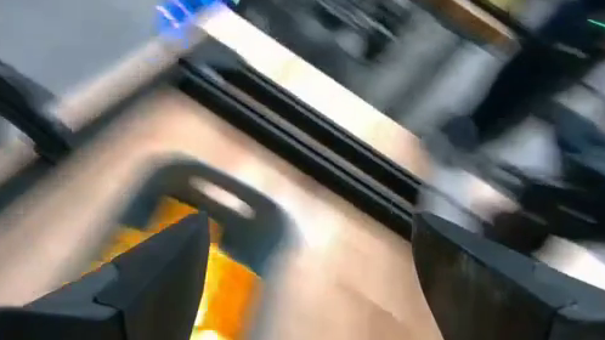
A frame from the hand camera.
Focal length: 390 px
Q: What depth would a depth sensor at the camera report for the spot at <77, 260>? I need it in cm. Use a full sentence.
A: The camera is separated from the spot at <77, 260> by 22.9 cm.
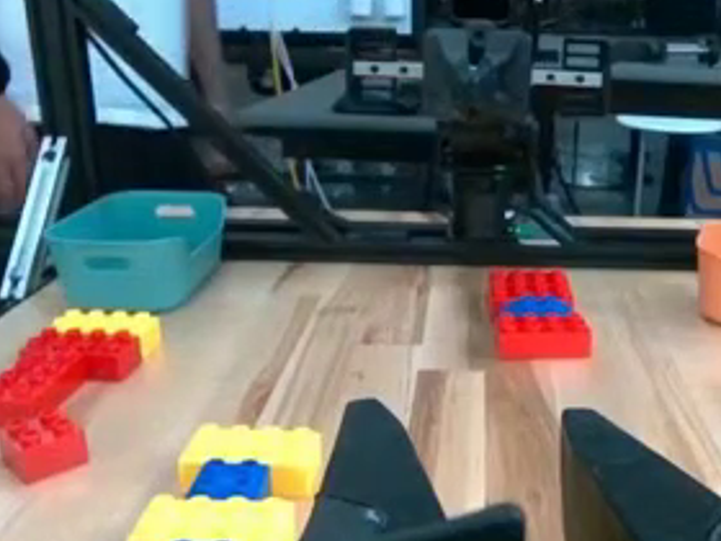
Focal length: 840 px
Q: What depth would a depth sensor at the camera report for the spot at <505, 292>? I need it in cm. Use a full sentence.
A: The camera is separated from the spot at <505, 292> by 63.0 cm.
